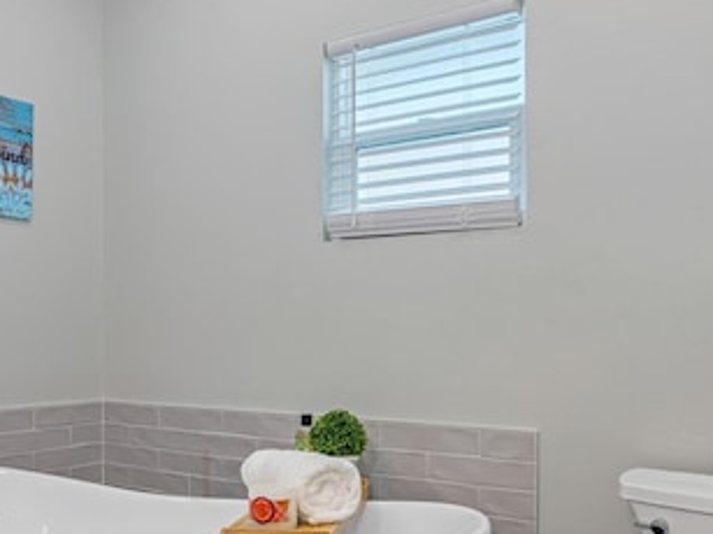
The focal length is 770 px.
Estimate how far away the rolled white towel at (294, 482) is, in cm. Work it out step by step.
Edge pixels: (242, 482), (363, 490)
Actual size ≈ 30.3 cm
Size in pixels = √((363 - 242)² + (490 - 482)²) = 121 px
Distance from the camera = focal length × actual size / size in pixels = 770 × 30.3 / 121 = 192.8 cm
